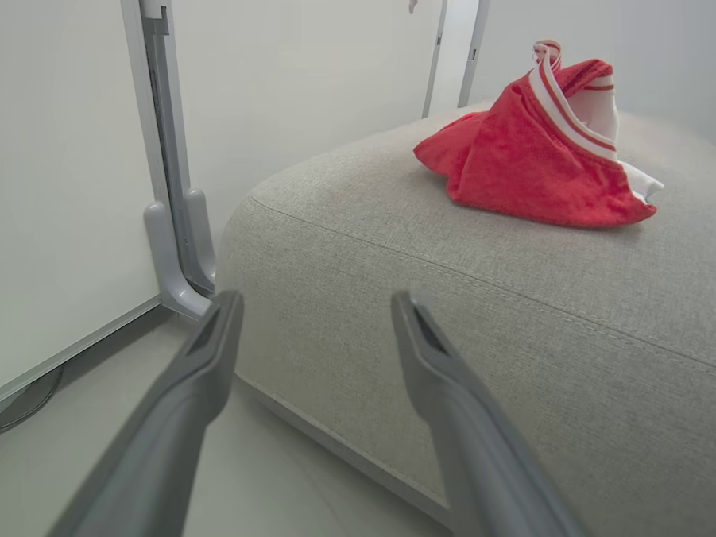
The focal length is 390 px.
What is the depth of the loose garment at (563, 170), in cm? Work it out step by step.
Real size ≈ 13.2 cm
Edges: (499, 95), (613, 227)
Size in pixels = √((613 − 499)² + (227 − 95)²) = 174 px
Distance = focal length × real size ÷ size in pixels = 390 × 13.2 ÷ 174 = 29.6 cm
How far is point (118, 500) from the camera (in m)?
0.055
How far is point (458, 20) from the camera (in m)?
1.171
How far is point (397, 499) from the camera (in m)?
0.468
